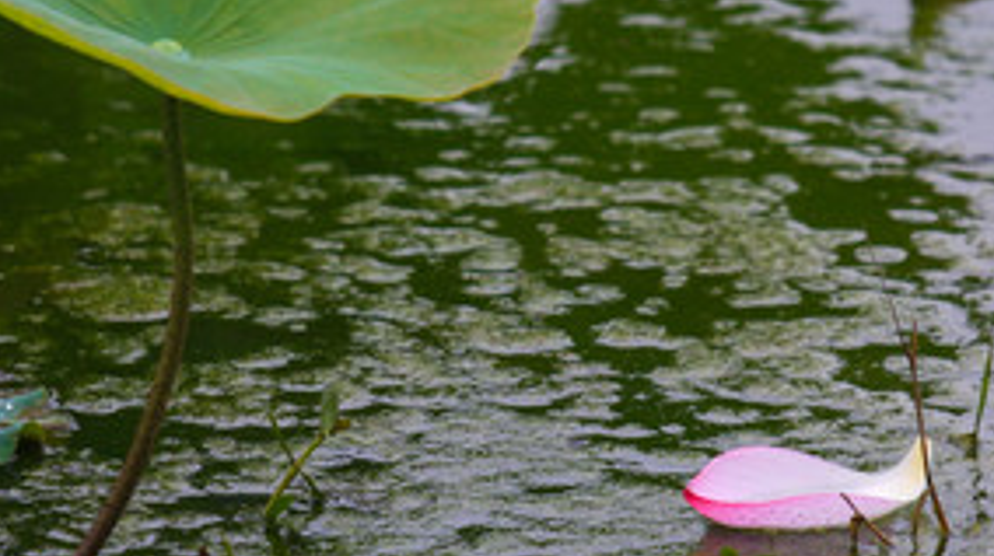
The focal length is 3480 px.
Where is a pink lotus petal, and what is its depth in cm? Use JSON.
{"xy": [799, 487], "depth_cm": 138.2}
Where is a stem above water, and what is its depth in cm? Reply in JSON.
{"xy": [166, 340], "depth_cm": 132.1}
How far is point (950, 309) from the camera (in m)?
1.568
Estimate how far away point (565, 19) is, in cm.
194.6
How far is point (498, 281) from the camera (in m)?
1.600
